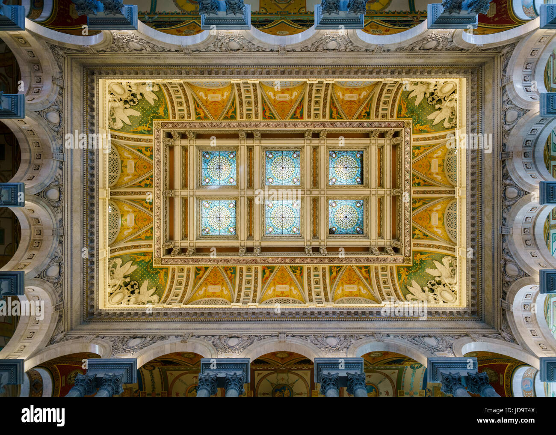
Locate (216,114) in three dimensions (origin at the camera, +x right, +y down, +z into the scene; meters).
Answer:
(-2.82, -4.72, 12.23)

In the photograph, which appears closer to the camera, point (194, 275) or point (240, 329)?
point (240, 329)

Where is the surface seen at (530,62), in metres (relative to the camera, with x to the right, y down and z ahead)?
(8.05, -4.94, 8.53)

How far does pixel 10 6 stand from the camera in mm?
7234

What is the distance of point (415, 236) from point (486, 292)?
3.57m

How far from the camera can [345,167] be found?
1327 centimetres

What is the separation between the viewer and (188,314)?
33.1 ft

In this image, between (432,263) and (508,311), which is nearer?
(508,311)

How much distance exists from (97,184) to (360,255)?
11.3 meters

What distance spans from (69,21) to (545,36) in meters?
14.8

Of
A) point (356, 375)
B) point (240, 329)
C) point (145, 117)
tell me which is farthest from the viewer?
point (145, 117)

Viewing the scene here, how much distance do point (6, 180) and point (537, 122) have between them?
17668mm

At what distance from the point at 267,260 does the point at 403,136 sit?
8.30 metres

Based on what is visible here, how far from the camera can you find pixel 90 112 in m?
9.70

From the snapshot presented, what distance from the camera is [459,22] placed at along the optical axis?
7.97 m

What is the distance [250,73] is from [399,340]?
1070cm

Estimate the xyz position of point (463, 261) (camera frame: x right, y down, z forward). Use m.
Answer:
(7.33, 1.73, 10.56)

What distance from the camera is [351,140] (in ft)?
41.5

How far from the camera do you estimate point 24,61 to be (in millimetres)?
8344

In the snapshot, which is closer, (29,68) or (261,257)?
(29,68)

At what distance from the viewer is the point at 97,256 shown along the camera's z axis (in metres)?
10.2

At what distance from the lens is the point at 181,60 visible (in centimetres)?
929

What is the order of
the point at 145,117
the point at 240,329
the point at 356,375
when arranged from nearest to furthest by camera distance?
the point at 356,375 < the point at 240,329 < the point at 145,117
